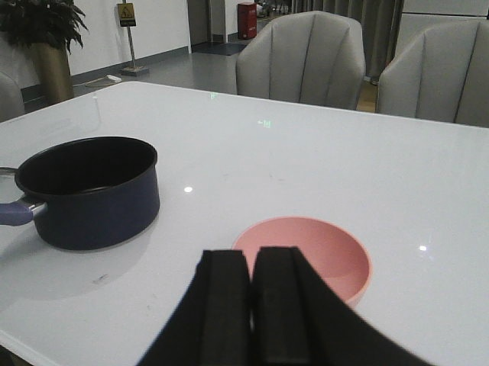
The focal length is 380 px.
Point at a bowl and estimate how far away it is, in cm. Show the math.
Position in the image: (340, 259)
Endpoints: (242, 233), (370, 274)
Size in pixels = √((370 − 242)² + (274 − 233)²) = 134 px
True size ≈ 13.2 cm
Depth = focal length × true size / size in pixels = 380 × 13.2 / 134 = 37.4 cm
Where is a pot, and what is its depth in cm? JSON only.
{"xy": [114, 203], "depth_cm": 43.9}
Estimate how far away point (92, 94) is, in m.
1.056
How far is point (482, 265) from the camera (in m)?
0.438
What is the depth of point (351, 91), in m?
1.262
